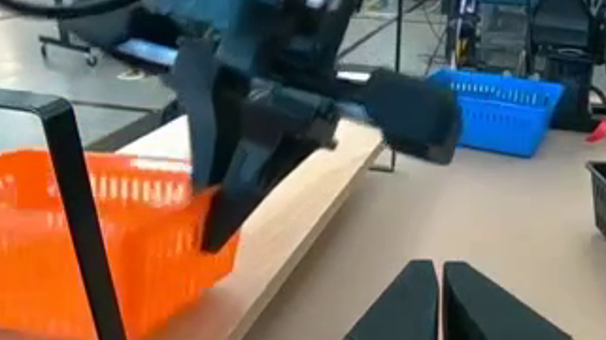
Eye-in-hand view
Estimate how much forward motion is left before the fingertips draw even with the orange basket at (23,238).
110 millimetres

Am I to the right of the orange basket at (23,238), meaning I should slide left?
yep

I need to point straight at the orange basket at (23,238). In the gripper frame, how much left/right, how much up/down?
left: 146 millimetres; down: 44 millimetres

